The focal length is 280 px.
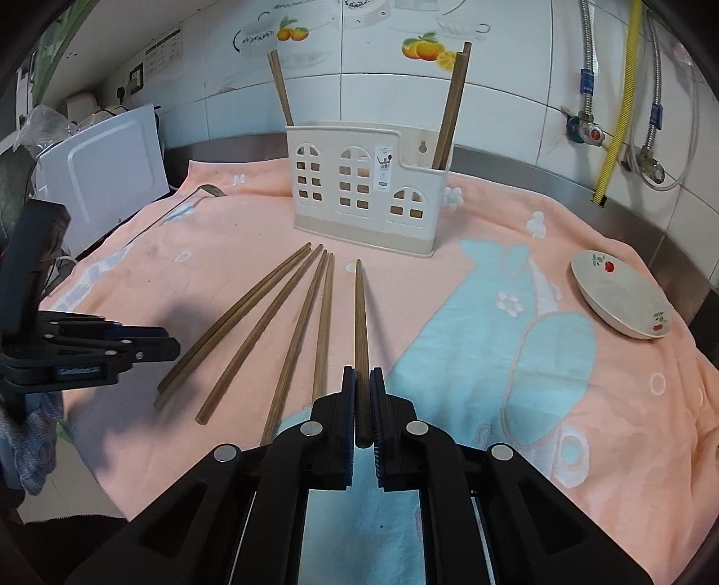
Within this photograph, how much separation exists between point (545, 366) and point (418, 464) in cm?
20.4

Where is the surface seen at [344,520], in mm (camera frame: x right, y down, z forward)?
(-8, 123, 124)

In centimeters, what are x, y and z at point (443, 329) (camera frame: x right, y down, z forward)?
(7.5, 2.0, 23.6)

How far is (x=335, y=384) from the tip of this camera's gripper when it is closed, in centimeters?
7.1

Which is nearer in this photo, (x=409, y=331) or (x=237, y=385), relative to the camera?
(x=237, y=385)

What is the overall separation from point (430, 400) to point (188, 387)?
18.5cm

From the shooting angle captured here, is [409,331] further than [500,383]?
Yes

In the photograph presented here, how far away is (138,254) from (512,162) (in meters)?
0.582

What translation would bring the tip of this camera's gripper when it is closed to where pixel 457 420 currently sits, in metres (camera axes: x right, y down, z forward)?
(0.067, 0.043, 0.042)

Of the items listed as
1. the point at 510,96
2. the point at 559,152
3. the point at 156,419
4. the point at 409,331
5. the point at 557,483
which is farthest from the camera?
the point at 559,152

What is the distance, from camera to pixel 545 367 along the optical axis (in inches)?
7.91

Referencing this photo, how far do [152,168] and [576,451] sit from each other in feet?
2.709

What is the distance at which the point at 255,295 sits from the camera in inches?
10.25

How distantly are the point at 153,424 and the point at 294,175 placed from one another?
31.2 centimetres

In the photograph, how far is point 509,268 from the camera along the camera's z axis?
31.6cm

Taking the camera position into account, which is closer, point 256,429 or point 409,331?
point 256,429

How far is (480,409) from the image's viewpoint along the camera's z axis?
0.177 metres

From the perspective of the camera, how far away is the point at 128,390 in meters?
0.170

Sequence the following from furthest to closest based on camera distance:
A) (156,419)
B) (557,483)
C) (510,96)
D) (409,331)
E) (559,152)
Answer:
(559,152) > (510,96) > (409,331) > (156,419) > (557,483)

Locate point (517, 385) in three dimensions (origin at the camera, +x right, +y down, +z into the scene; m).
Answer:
(0.127, 0.064, 0.189)

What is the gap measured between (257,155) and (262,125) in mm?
66

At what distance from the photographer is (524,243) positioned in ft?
1.197

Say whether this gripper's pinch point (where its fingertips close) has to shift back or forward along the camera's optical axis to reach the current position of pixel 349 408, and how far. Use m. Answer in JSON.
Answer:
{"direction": "back", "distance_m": 0.041}

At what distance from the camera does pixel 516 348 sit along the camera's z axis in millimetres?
219

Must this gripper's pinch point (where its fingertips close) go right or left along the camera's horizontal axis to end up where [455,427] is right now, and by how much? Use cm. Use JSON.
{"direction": "right", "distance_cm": 6.5}

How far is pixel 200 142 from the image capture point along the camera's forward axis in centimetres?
48.3

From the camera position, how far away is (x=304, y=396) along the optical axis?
0.186 meters
